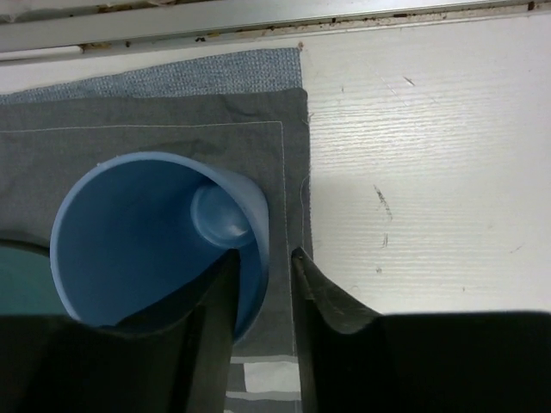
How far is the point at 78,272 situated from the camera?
14.0 centimetres

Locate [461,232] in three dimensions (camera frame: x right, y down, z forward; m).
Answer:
(0.129, 0.017, 0.237)

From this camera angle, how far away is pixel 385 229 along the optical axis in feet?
0.80

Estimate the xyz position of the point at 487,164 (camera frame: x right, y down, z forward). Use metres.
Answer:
(0.144, -0.030, 0.230)

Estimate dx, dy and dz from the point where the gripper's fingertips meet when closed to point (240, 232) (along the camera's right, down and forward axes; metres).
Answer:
(-0.020, -0.003, 0.089)

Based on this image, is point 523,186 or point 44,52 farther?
point 44,52

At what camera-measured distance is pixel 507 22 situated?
0.22m

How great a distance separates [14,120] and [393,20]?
279mm

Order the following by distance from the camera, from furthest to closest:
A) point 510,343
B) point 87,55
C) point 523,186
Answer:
1. point 87,55
2. point 523,186
3. point 510,343

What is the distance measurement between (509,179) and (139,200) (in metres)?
0.24

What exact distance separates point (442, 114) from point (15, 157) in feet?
1.01

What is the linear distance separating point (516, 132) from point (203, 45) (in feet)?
0.74

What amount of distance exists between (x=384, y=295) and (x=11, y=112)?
303 mm

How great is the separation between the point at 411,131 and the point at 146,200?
17.7 cm

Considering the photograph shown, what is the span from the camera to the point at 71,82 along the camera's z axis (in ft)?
0.81

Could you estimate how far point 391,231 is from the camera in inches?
9.52

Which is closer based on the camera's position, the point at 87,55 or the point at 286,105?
the point at 286,105

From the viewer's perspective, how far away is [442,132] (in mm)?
231

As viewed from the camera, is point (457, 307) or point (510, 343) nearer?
point (510, 343)

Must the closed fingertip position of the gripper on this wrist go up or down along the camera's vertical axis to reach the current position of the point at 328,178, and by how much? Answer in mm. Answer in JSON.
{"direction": "up", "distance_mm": 41}

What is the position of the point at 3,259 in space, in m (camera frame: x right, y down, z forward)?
(-0.209, 0.038, 0.257)

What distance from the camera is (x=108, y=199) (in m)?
0.15

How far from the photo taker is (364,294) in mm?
249

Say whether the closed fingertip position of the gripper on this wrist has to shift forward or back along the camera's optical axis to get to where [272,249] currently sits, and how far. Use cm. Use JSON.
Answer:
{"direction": "forward", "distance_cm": 9.7}

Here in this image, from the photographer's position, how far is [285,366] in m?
0.25

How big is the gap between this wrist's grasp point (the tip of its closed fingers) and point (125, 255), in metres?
0.07

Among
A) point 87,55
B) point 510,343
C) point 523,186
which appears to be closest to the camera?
point 510,343
